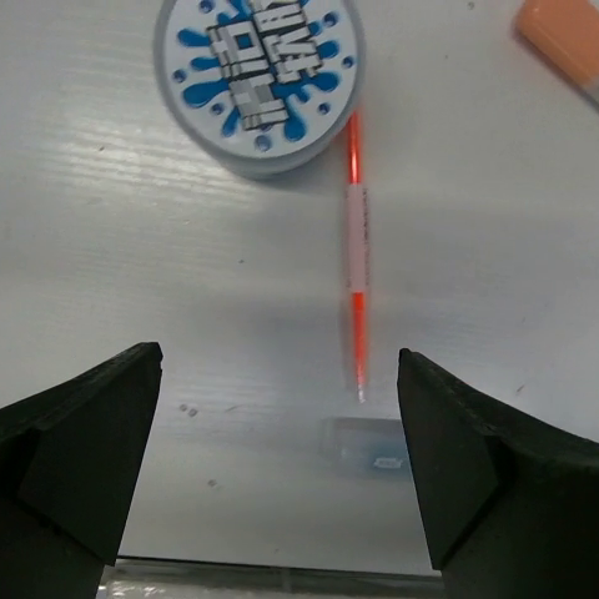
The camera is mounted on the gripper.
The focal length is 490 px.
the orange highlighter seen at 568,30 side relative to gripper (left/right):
Right
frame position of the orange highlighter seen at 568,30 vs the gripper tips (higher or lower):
Higher
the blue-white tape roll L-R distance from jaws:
Left by 0.5 centimetres
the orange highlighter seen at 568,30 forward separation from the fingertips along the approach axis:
13.1 centimetres
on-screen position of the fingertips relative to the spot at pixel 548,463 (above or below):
Above
